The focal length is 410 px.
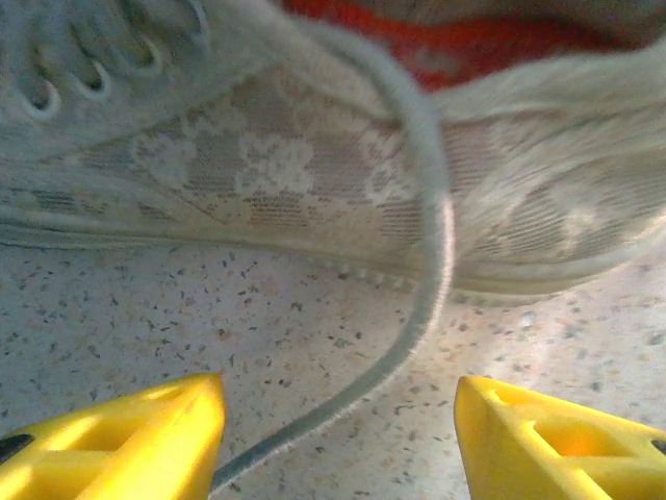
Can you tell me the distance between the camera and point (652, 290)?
12.5cm

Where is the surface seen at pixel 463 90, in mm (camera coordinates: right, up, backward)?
(22, 27, -68)

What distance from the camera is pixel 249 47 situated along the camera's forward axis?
6.6 centimetres

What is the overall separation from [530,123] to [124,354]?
0.428ft

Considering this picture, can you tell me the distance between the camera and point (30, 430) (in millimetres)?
66

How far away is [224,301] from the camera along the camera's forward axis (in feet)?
0.427

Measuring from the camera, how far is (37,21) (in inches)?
3.22

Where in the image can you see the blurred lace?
[427,271]

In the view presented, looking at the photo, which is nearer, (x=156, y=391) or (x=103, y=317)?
(x=156, y=391)

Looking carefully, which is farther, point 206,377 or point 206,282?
point 206,282

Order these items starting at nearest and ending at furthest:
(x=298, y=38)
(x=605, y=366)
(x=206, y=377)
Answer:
(x=298, y=38)
(x=206, y=377)
(x=605, y=366)

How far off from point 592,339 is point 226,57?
0.129 metres

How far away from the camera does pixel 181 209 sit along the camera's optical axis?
8.3cm

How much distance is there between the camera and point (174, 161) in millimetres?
82

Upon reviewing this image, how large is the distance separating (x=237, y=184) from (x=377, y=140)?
28 mm

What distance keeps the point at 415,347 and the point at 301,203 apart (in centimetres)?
7.0

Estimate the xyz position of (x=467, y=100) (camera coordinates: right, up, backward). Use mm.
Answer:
(23, 25, -67)

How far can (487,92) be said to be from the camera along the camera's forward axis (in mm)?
66
